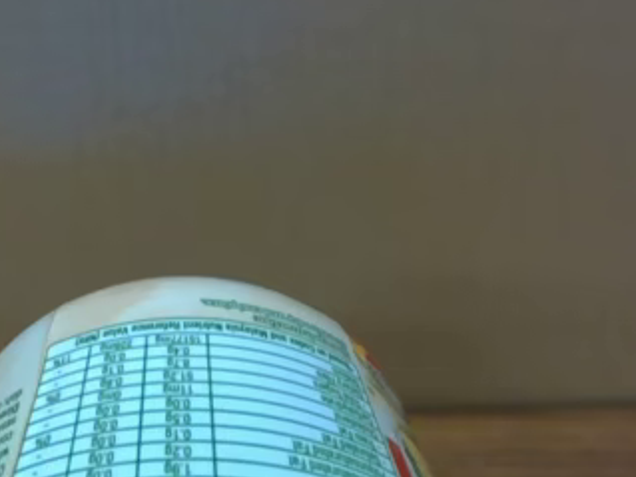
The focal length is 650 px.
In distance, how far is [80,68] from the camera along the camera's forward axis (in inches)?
6.31

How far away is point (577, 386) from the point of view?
281 millimetres

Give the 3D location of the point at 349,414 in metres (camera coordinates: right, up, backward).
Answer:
(0.004, -0.022, -0.084)

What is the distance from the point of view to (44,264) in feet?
0.635

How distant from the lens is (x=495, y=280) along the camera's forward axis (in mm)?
234

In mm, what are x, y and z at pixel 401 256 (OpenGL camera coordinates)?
(26, -6, -220)

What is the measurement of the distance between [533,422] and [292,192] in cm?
16.6

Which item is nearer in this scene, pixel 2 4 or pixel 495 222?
pixel 2 4

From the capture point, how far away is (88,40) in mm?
156

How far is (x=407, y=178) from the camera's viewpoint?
201 mm

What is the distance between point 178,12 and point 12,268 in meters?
0.096

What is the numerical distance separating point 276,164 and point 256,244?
2.9 cm

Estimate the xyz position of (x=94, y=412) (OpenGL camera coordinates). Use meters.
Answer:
(-0.026, -0.020, -0.071)

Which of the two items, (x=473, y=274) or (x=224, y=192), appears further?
(x=473, y=274)

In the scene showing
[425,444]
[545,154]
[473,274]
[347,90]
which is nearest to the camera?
[347,90]

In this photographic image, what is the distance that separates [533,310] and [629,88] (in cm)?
8.3

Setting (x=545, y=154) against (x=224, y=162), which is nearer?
(x=224, y=162)

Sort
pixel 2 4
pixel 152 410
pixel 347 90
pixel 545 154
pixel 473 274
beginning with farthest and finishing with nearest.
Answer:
pixel 473 274
pixel 545 154
pixel 347 90
pixel 2 4
pixel 152 410

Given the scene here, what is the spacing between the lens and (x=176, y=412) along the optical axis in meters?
0.072

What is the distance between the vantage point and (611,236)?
0.231m

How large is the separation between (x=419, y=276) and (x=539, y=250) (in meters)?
0.039

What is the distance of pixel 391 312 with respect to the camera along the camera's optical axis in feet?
0.771

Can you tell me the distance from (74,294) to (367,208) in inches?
3.85
